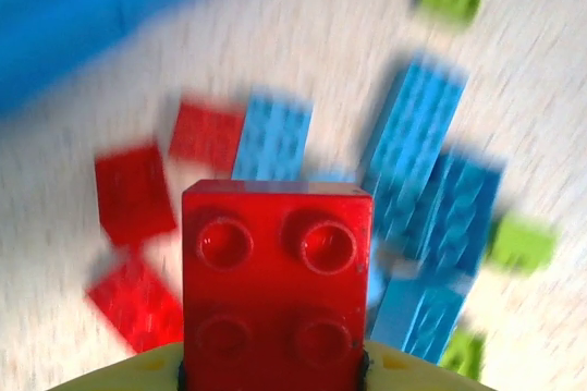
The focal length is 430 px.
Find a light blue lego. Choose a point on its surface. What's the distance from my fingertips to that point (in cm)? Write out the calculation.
Where the fingertips would meet: pixel (271, 366), depth ≈ 9.3 cm
Light blue lego: pixel (277, 123), depth ≈ 20.7 cm
Ahead = object depth - fingertip depth = 20.7 - 9.3 = 11.4 cm
Right of the fingertips ≈ 0.4 cm
Down from the fingertips ≈ -7.7 cm
Total distance = √(ahead² + right² + down²) = √(11.4² + 0.4² + (-7.7)²) = 13.8 cm
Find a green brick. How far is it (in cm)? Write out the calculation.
Pixel: (523, 246)
Edge pixels: (514, 270), (532, 221)
Apparent size = √((532 - 514)² + (270 - 221)²) = 52 px
Physical size ≈ 2.6 cm
Depth = focal length × physical size / apparent size = 430 × 2.6 / 52 = 21.5 cm
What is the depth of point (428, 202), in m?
0.21
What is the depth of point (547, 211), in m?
0.24
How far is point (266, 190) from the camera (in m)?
0.08
